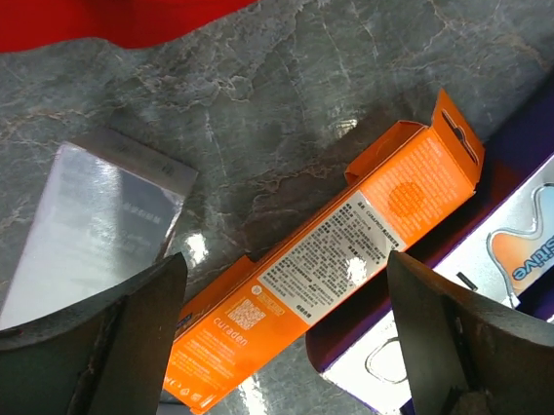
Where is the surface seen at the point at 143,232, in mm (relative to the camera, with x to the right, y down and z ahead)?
(-48, 9, 139)

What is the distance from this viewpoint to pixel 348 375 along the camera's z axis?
0.548ft

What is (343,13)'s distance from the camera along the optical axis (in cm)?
15.4

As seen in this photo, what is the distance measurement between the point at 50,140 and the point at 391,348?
170 mm

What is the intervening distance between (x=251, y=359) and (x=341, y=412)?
96 mm

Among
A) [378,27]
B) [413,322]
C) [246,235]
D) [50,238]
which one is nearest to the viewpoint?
[413,322]

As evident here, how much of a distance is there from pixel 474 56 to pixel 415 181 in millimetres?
67

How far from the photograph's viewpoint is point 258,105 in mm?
164

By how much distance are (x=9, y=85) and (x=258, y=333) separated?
14.2 cm

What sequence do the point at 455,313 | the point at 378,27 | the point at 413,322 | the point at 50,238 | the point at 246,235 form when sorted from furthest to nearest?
the point at 246,235
the point at 378,27
the point at 50,238
the point at 413,322
the point at 455,313

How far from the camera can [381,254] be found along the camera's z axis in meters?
0.156

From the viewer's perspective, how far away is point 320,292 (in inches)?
6.26

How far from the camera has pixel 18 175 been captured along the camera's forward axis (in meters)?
0.165

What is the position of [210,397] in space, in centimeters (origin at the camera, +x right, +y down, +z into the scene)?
(-3.1, 8.7, 17.3)

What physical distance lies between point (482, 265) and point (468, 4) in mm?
109

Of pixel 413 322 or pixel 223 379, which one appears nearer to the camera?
pixel 413 322

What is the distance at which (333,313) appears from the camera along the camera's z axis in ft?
0.609

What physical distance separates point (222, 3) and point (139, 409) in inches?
5.54

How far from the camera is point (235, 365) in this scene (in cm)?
16.8

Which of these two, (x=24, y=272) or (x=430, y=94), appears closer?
(x=24, y=272)

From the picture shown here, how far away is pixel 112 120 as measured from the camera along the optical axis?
0.529 feet

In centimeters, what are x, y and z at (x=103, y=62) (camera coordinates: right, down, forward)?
(-6.8, -5.7, 15.4)

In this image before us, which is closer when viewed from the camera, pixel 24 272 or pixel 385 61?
pixel 24 272
